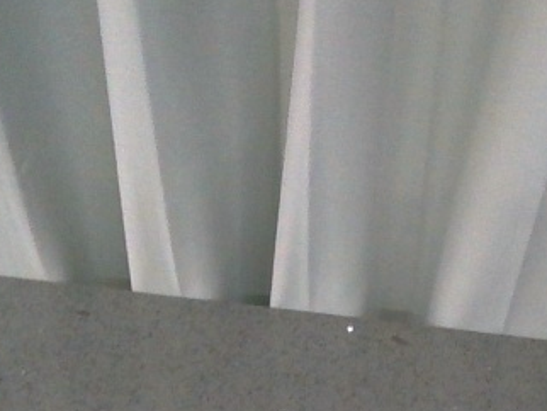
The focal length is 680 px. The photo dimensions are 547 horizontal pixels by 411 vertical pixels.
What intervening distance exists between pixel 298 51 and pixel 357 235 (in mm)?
162

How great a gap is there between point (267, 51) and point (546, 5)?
0.202 m

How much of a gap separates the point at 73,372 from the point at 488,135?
0.368m

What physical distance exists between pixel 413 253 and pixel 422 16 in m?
0.202

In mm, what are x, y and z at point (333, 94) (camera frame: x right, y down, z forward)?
(43, -77, 490)

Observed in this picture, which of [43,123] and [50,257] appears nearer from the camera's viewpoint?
[43,123]

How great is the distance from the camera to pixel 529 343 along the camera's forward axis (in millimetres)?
562

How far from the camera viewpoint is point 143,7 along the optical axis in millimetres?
480

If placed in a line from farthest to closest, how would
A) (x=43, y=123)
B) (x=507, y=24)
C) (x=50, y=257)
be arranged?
(x=50, y=257) > (x=43, y=123) > (x=507, y=24)

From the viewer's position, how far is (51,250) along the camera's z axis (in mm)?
641

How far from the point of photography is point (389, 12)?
1.544ft

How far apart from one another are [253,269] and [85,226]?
6.35 inches

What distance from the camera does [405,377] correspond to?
0.525m

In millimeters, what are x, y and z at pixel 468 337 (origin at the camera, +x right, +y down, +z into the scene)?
(170, 115, 573)

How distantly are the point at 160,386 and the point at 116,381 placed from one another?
0.035 metres

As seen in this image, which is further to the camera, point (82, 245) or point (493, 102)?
point (82, 245)

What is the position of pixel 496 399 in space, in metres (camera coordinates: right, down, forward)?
(0.173, 0.150, 0.500)

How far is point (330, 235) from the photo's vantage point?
1.824ft

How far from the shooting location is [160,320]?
1.973ft

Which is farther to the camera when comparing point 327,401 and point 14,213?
point 14,213

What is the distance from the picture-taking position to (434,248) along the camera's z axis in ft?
1.879

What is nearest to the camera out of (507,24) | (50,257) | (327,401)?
(507,24)

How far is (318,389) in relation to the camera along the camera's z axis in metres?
0.514
